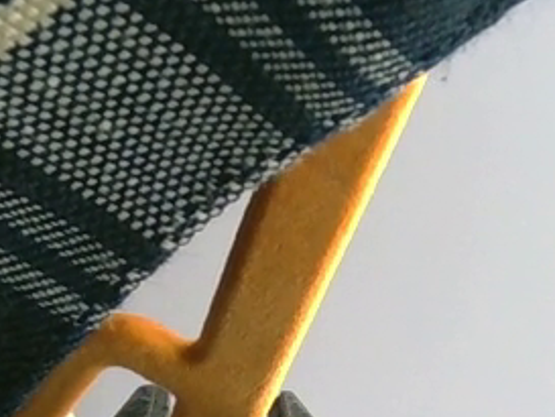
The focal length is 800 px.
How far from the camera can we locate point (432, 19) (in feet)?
0.285

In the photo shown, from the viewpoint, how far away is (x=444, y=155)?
57.7 centimetres

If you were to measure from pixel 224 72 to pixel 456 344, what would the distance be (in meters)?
0.504

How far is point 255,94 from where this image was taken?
0.271 feet

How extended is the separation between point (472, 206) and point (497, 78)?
91 millimetres

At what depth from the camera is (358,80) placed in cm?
8.7

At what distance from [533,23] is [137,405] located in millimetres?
526

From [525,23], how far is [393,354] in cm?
24.9

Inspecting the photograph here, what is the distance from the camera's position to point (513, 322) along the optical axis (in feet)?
1.846

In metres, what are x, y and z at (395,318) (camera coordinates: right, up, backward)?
(0.081, -0.076, -0.554)

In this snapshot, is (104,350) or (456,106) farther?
(456,106)

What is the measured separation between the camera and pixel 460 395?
0.550 m

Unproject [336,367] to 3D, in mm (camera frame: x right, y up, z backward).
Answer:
(40, -108, -541)

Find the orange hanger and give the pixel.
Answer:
[314,247]

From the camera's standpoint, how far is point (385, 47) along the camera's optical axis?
0.086 metres

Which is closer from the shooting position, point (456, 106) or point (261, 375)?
point (261, 375)

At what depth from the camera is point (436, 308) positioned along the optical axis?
559mm
